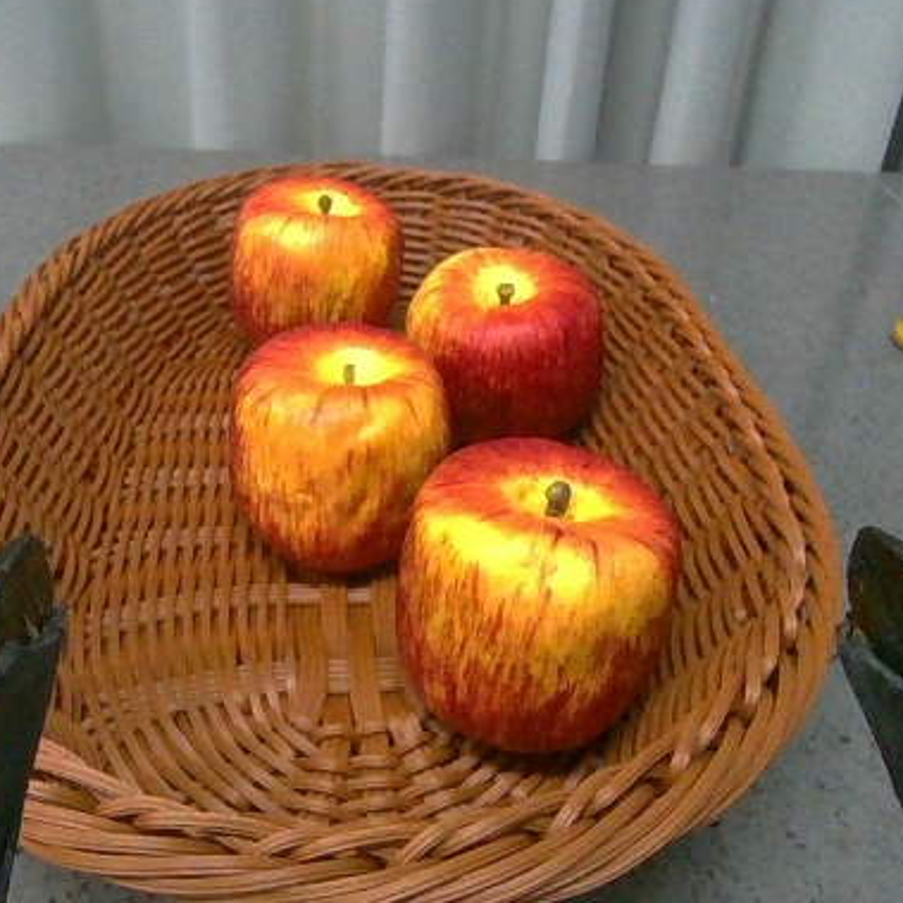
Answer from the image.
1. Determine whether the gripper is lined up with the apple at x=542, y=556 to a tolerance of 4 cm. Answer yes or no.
No.
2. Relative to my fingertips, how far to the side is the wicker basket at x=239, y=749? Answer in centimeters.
3.7 cm left.
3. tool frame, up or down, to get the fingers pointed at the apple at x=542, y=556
Down.
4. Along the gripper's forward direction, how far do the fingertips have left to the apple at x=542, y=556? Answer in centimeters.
7.4 cm.
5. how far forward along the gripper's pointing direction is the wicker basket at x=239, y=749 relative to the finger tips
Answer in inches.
2.9 in.
